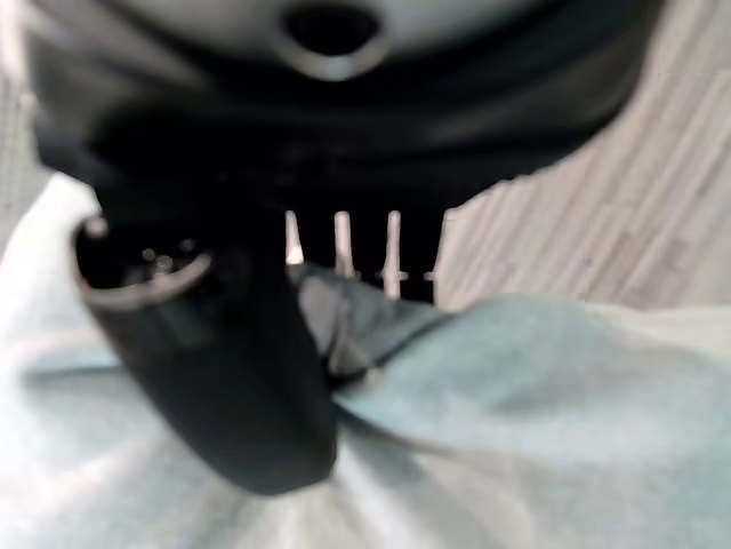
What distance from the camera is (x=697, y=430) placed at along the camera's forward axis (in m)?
0.102

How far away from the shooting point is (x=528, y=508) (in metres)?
0.106

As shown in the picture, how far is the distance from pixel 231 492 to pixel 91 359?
59 millimetres

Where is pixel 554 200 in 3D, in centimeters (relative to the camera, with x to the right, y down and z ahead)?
(50.1, -22.6, 90.6)

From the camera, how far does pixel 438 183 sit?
6.8 cm

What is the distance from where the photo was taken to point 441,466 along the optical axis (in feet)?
0.349

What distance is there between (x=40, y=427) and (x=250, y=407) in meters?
0.089

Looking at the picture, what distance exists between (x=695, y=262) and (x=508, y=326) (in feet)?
2.430

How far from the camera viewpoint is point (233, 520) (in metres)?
0.106

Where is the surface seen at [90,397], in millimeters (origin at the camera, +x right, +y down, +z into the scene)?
(-84, 34, 107)

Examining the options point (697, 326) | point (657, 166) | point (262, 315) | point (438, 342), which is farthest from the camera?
point (657, 166)

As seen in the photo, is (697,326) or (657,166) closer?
(697,326)

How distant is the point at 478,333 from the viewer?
0.105 m

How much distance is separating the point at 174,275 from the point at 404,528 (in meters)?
0.099

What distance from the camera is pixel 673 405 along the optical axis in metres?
0.105

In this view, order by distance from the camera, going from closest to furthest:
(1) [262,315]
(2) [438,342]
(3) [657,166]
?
(1) [262,315], (2) [438,342], (3) [657,166]

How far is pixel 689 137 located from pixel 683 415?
0.804 metres

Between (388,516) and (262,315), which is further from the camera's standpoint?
(388,516)

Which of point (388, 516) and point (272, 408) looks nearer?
point (272, 408)

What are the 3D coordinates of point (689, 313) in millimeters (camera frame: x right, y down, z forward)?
(139, 12, 146)

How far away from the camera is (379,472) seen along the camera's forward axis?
0.105 meters

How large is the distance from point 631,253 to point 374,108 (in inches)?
33.97

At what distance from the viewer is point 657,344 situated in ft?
0.373
